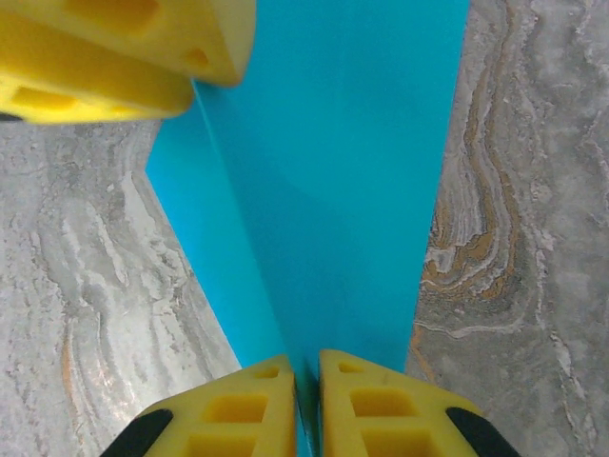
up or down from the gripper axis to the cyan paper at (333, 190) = up
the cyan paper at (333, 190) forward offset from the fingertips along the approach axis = 3.8 cm
